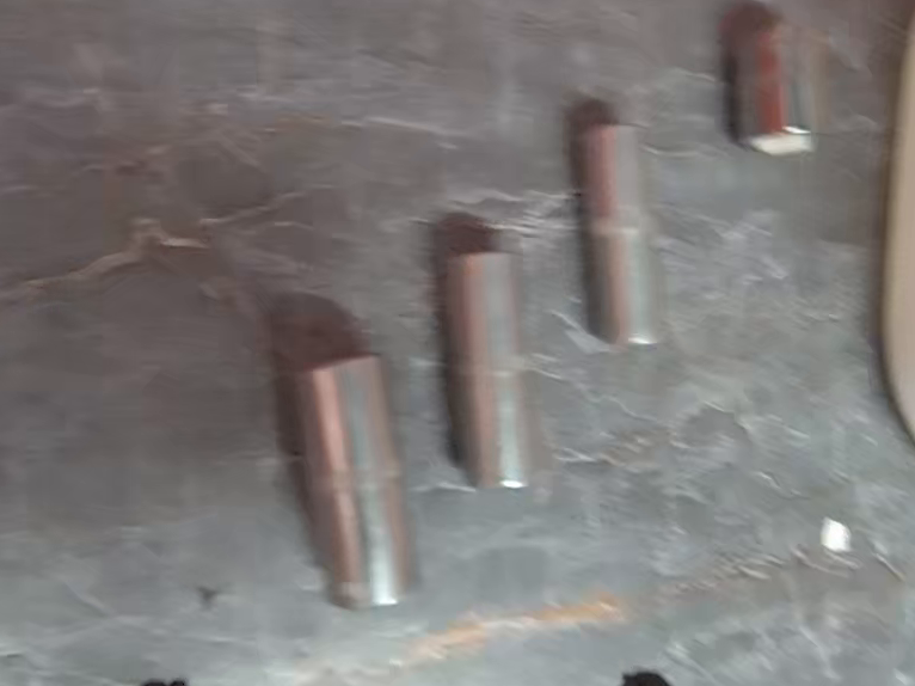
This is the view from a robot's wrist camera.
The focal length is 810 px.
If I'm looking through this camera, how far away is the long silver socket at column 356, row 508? Relative to the camera, the long silver socket at column 356, row 508 sits at a depth of 161 millimeters.
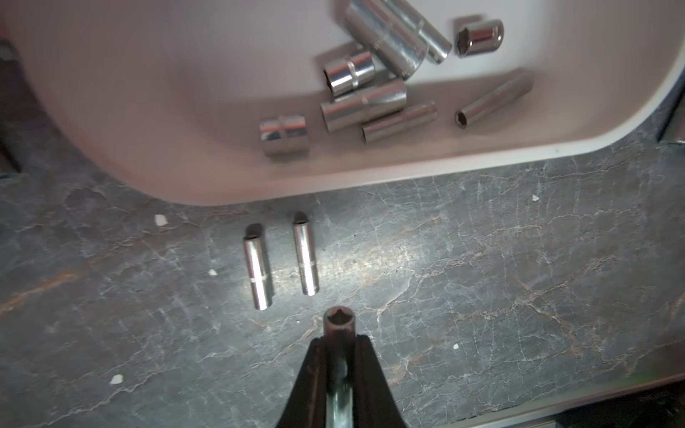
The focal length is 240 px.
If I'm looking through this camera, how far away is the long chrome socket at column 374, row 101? Relative to the camera, the long chrome socket at column 374, row 101 sits at a depth of 132 millimeters.
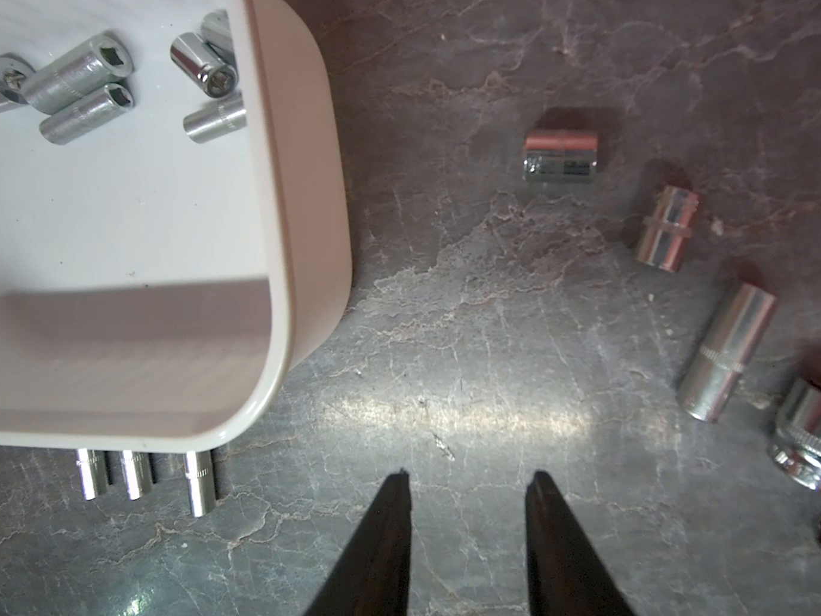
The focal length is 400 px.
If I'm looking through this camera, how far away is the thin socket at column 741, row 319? Relative to the camera, the thin socket at column 741, row 319 sits at a depth of 136 millimeters.
